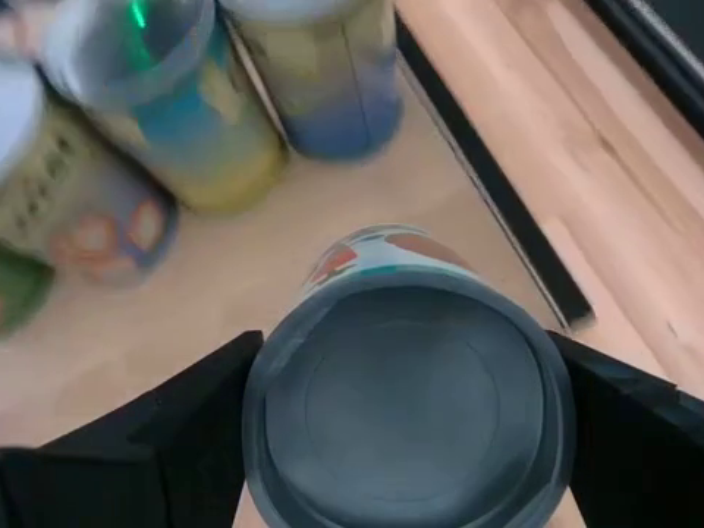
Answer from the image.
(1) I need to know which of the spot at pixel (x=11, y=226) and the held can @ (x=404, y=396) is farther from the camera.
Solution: The spot at pixel (x=11, y=226).
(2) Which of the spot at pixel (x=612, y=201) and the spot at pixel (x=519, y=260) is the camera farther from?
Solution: The spot at pixel (x=612, y=201).
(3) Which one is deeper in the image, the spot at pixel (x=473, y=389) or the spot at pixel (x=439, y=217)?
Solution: The spot at pixel (x=439, y=217).
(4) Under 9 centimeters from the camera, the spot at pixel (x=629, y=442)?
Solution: Yes.
